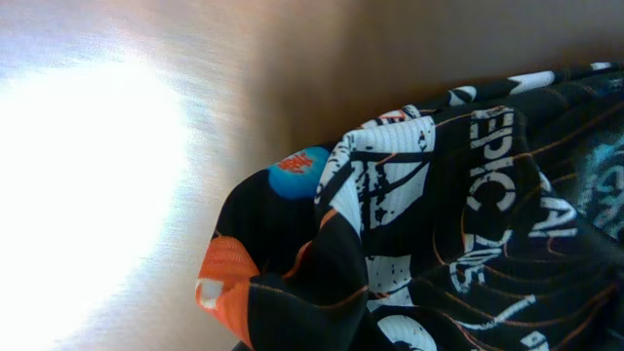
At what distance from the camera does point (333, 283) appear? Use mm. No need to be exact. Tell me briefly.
Point (333, 283) is at a depth of 79 millimeters.
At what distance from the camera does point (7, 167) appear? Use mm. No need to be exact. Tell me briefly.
Point (7, 167) is at a depth of 109 millimeters.
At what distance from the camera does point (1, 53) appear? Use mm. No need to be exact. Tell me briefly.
Point (1, 53) is at a depth of 99 millimeters.
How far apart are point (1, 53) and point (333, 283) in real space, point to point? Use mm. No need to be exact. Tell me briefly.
The distance separating point (1, 53) and point (333, 283) is roughly 124 millimeters.
